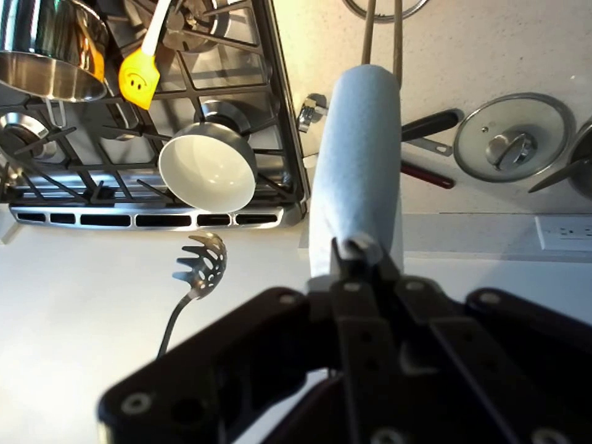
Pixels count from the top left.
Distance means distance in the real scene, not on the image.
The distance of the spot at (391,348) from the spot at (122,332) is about eighty-seven centimetres.
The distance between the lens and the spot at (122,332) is eighty-seven centimetres.
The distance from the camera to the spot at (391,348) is ten centimetres.
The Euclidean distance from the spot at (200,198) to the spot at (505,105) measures fifty-four centimetres.
